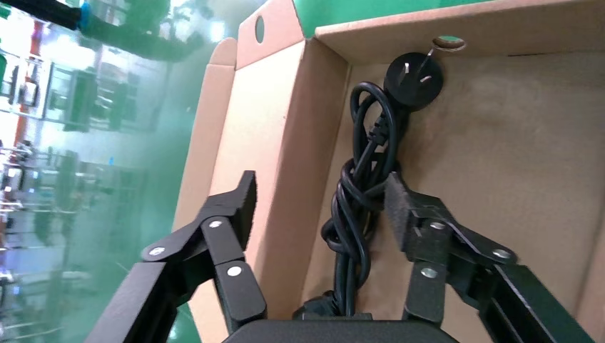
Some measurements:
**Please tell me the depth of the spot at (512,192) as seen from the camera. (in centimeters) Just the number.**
18.2

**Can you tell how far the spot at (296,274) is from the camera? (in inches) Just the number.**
11.1

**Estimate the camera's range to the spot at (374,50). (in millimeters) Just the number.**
242

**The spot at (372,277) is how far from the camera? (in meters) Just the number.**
0.242

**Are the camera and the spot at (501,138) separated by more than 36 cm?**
No.

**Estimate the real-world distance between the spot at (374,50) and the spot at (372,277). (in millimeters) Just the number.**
177

